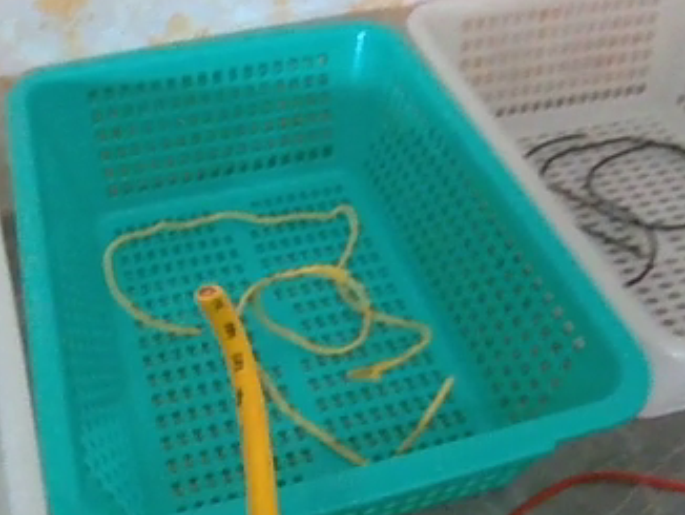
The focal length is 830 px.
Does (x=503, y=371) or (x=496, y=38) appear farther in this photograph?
(x=496, y=38)

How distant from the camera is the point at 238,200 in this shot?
59.7 cm

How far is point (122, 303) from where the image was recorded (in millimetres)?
492

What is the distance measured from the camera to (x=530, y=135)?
66.2 cm

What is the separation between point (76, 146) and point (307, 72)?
165 mm

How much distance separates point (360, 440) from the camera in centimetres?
45.3

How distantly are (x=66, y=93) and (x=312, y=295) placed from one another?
204mm

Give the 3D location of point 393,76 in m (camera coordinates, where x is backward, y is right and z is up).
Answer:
(-0.561, 0.034, 0.120)

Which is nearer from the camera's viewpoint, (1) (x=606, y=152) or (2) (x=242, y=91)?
(2) (x=242, y=91)

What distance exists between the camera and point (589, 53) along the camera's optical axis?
2.172ft

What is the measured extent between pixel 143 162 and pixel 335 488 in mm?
329

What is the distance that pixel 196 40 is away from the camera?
55.9cm

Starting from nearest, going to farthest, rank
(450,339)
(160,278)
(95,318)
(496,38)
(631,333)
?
(631,333), (95,318), (450,339), (160,278), (496,38)

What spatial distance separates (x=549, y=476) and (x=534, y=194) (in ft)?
0.499

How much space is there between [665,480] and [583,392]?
0.320 feet

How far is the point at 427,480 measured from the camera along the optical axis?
323 millimetres

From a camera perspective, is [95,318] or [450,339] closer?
[95,318]

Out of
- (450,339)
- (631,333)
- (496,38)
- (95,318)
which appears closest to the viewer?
(631,333)

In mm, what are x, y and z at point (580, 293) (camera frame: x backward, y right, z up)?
(-400, 113, -17)

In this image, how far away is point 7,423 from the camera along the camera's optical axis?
33.3 cm

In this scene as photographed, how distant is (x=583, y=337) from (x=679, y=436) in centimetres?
12.4

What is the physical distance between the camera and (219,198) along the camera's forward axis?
59.6 cm

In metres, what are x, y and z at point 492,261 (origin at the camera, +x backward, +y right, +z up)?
(-0.463, 0.082, -0.003)
